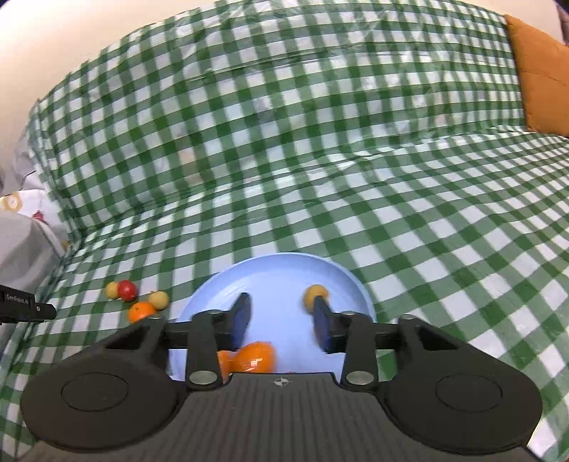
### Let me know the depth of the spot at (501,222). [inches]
11.3 in.

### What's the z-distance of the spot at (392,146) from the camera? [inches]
21.7 in.

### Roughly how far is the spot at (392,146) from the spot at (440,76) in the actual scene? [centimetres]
25.4 cm.

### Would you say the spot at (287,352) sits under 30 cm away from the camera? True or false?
True.

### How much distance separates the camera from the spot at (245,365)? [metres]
0.201 m.

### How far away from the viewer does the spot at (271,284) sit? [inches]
12.1 in.

